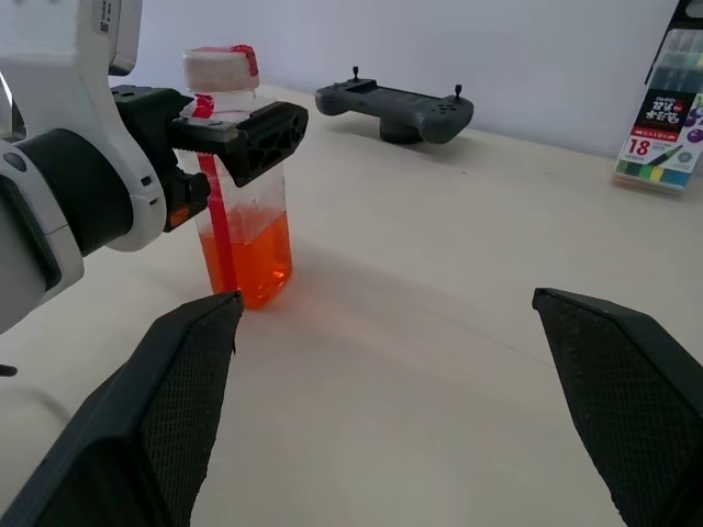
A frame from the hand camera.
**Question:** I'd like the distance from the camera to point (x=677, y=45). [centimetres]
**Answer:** 42.8 cm

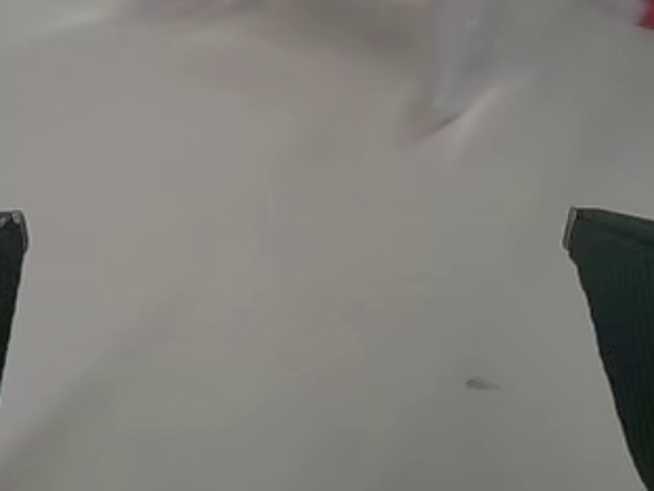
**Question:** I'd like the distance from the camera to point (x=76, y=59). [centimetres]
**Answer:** 26.3 cm

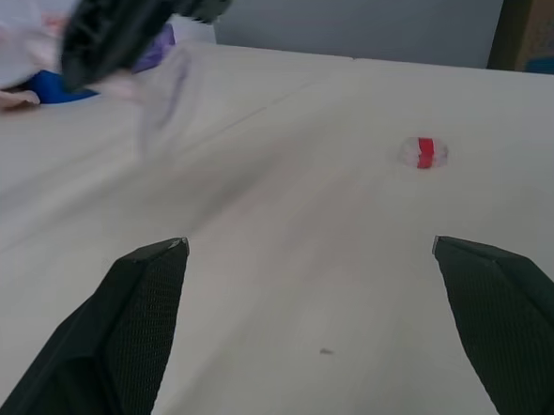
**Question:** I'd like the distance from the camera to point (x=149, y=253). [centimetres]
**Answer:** 8.4 cm

